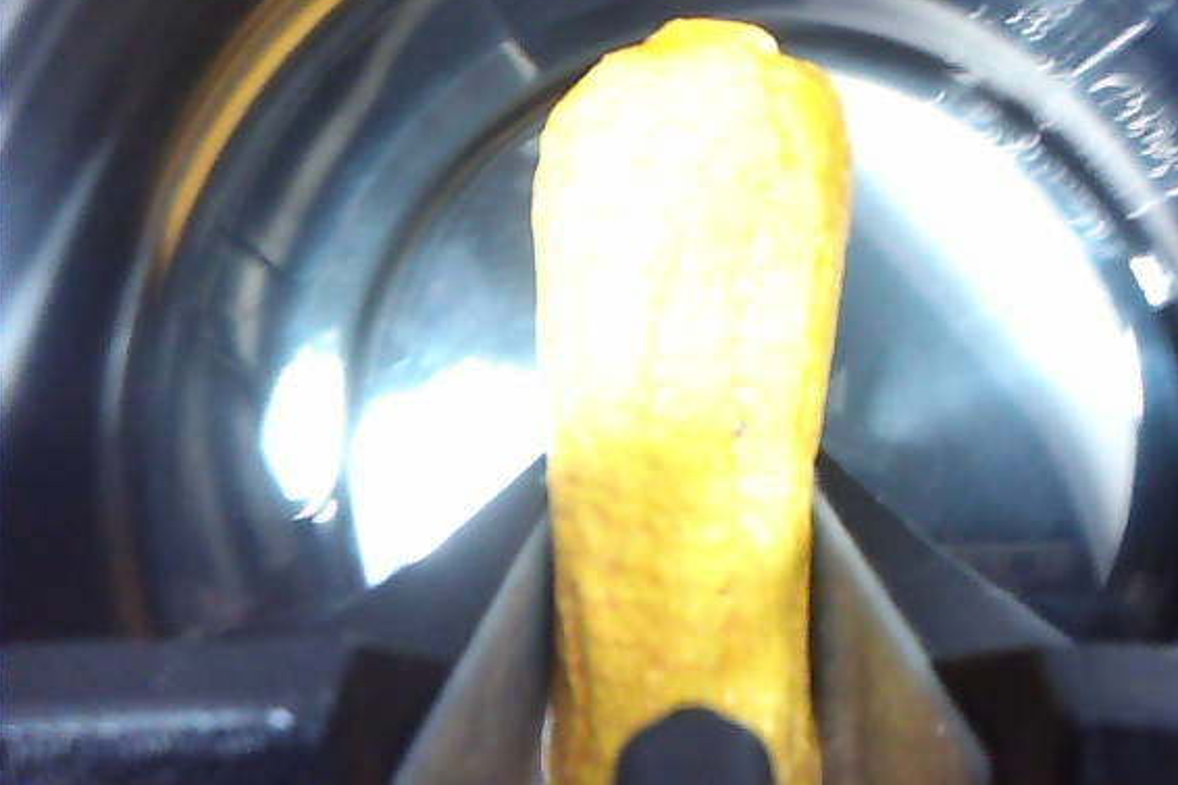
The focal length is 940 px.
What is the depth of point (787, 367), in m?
0.102
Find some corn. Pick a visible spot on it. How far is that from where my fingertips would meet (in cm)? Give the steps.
Where the fingertips would meet: at (679, 465), depth ≈ 13.4 cm
Corn: at (689, 415), depth ≈ 9.9 cm
Forward = object depth − fingertip depth = 9.9 − 13.4 = -3.5 cm
Right of the fingertips ≈ 0.1 cm
Down from the fingertips ≈ -1.2 cm
Total distance = √(forward² + right² + down²) = √((-3.5)² + 0.1² + (-1.2)²) = 3.7 cm
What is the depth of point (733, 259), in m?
0.101
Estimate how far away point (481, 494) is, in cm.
11.1
